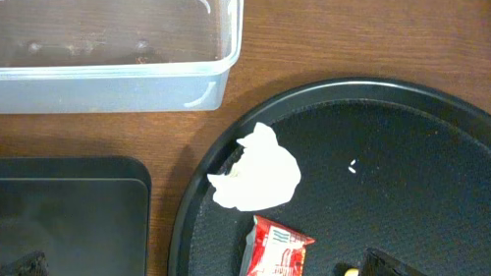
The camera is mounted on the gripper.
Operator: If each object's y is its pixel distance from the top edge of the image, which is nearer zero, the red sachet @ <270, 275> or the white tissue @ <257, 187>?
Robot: the white tissue
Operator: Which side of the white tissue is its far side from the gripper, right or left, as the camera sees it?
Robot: right
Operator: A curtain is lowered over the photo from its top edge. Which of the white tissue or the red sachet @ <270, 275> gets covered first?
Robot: the white tissue
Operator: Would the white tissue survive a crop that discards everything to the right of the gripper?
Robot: no
